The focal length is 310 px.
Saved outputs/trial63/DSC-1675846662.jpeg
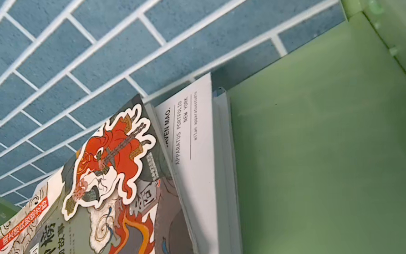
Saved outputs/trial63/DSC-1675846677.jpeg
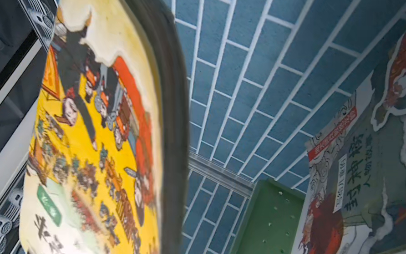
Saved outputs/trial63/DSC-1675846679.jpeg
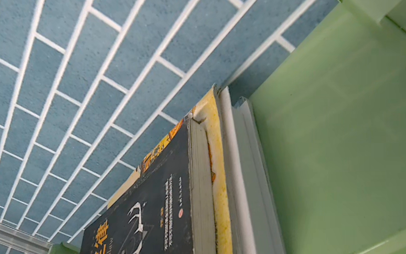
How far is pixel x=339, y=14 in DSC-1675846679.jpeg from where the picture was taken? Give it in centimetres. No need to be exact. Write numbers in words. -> Twenty-nine centimetres.
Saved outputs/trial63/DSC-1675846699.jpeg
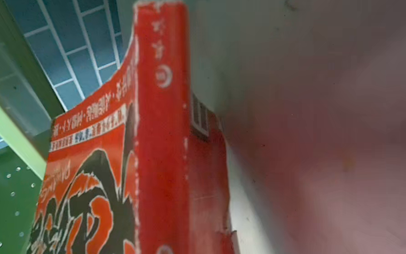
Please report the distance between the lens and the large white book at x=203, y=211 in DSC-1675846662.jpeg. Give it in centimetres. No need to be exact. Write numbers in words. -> Nineteen centimetres.
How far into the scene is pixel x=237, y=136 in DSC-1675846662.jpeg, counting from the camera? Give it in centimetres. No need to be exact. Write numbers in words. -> Twenty-seven centimetres.
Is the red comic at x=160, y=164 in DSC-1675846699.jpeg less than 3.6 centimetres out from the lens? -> No.
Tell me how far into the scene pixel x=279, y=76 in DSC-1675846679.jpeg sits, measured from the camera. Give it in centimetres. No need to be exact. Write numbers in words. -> Thirty-one centimetres.
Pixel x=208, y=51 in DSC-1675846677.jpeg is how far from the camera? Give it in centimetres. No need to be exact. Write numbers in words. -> Fifty centimetres.
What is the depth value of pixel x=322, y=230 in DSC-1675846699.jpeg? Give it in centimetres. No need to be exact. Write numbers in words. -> Fifteen centimetres.
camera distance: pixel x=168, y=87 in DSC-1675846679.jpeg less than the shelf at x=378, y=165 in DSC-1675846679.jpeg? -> No.
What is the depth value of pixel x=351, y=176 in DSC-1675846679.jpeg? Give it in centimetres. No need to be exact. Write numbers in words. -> Twenty centimetres.
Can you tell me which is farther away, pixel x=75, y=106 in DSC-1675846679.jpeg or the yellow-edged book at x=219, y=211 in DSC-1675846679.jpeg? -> Pixel x=75, y=106 in DSC-1675846679.jpeg.
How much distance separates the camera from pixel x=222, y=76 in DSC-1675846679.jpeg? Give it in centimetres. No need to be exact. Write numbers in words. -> Thirty-six centimetres.
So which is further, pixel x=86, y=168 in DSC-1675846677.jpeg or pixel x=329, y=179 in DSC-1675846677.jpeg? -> Pixel x=329, y=179 in DSC-1675846677.jpeg.
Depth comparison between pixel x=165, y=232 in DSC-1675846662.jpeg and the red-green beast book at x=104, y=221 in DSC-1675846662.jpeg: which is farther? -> The red-green beast book at x=104, y=221 in DSC-1675846662.jpeg.
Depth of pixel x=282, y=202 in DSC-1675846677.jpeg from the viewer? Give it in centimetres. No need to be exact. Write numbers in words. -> Fifty-four centimetres.
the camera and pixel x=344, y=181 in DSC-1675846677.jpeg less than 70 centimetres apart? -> Yes.
